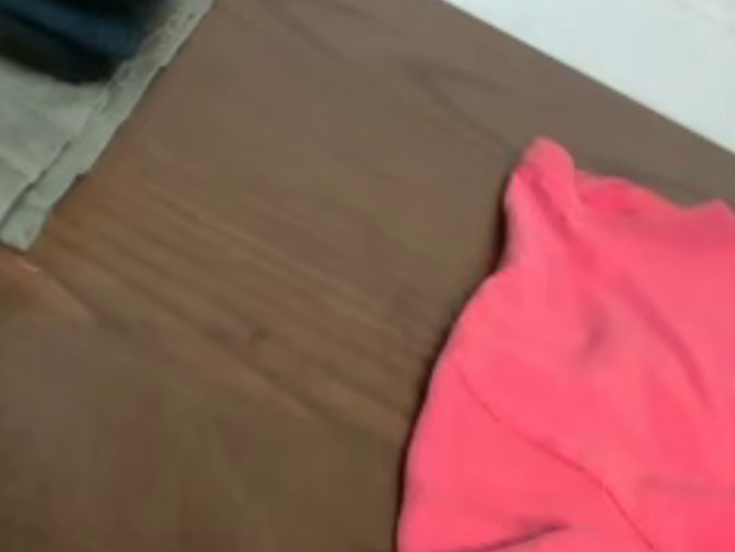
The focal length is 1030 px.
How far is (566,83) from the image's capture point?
583 millimetres

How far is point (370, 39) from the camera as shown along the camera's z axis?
1.651ft

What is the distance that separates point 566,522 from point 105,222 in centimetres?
16.9

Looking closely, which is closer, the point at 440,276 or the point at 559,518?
the point at 559,518

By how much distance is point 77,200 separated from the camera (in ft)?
1.04

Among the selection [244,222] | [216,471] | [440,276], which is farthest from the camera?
[440,276]

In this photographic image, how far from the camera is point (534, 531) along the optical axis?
30.7 centimetres

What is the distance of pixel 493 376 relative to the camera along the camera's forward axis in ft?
1.14

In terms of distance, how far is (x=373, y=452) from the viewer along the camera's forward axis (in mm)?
305

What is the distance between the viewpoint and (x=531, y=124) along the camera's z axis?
51.9cm

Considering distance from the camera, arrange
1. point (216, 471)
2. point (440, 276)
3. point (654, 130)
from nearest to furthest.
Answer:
point (216, 471), point (440, 276), point (654, 130)

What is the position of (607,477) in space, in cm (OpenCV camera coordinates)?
(7.6, 6.5, 33.8)

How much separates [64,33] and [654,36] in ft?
1.24

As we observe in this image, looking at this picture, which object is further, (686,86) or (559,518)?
(686,86)

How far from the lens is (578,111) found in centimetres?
56.1

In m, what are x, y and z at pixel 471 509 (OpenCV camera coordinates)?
(0.029, 0.068, 0.302)

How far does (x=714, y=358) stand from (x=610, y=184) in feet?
0.33

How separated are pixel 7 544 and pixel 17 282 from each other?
0.08m

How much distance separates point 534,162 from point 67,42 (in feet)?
0.72

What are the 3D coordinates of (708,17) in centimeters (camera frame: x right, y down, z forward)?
(18.3, -14.0, 57.9)

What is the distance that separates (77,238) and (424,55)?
261mm

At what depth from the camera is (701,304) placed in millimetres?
440

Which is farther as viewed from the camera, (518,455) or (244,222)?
(244,222)
